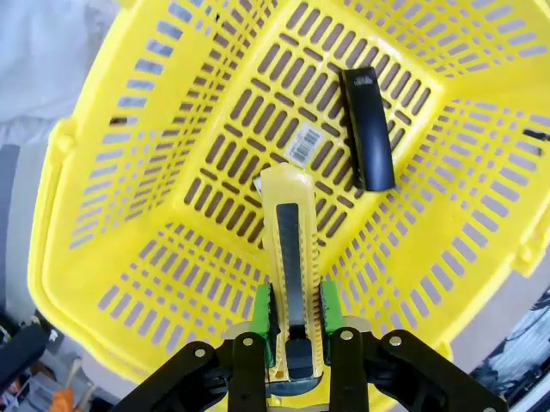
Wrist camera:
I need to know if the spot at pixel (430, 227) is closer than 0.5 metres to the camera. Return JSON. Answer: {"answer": true}
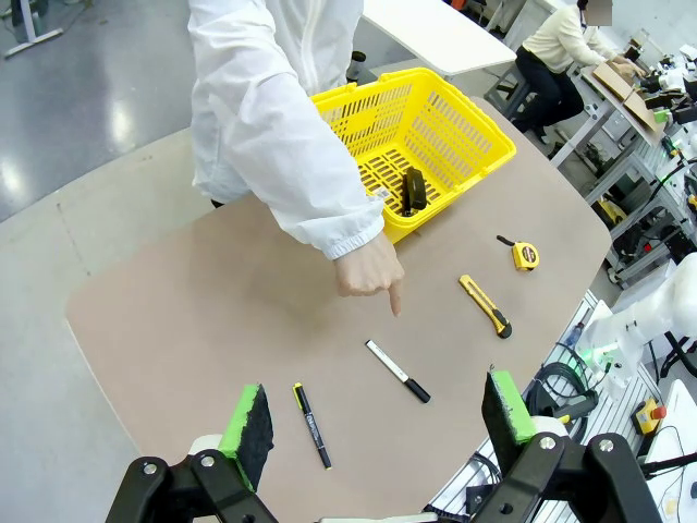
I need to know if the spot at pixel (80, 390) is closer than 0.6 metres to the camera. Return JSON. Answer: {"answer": false}
